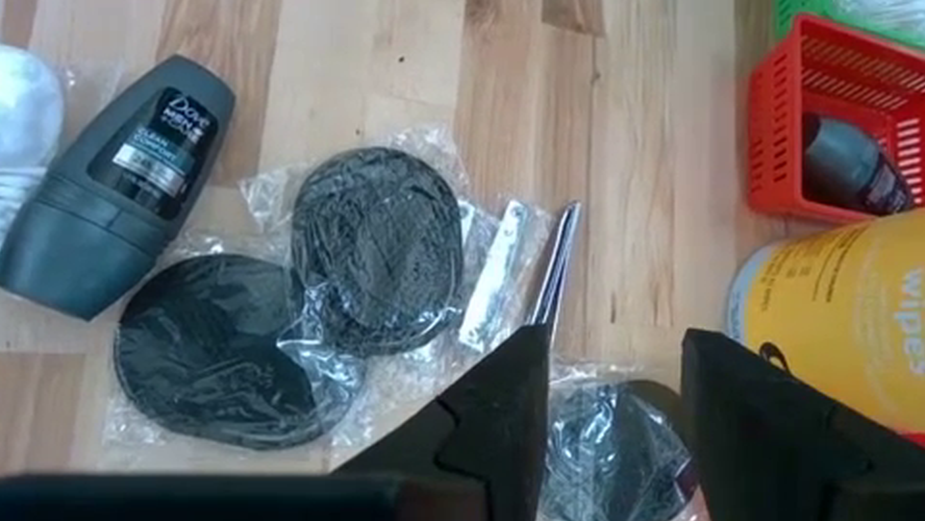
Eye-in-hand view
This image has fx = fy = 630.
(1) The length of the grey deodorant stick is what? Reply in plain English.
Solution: The estimated length of the grey deodorant stick is 107 mm.
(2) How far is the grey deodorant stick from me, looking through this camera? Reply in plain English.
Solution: Measured from the camera, the grey deodorant stick is 221 mm away.
